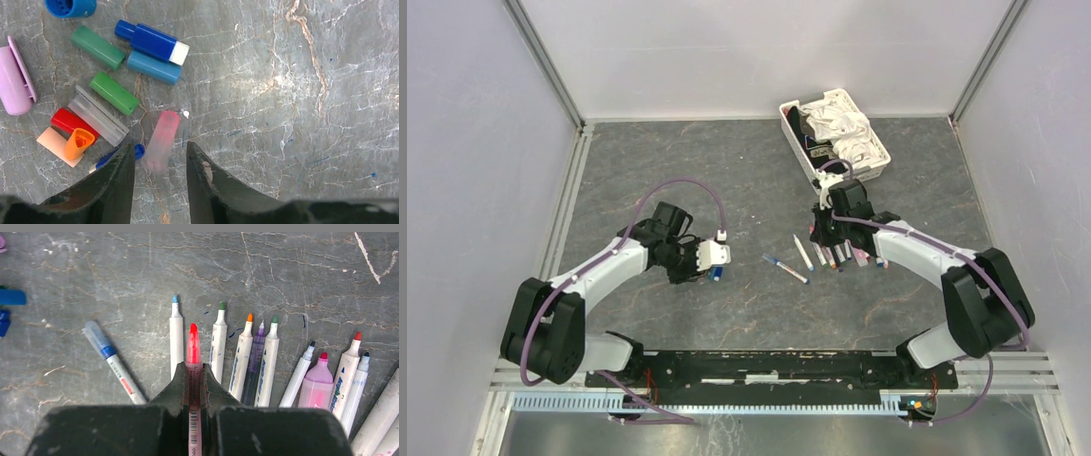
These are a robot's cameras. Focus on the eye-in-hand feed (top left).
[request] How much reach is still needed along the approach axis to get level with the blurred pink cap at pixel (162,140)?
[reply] 0.7 in
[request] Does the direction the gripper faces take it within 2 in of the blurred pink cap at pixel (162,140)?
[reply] yes
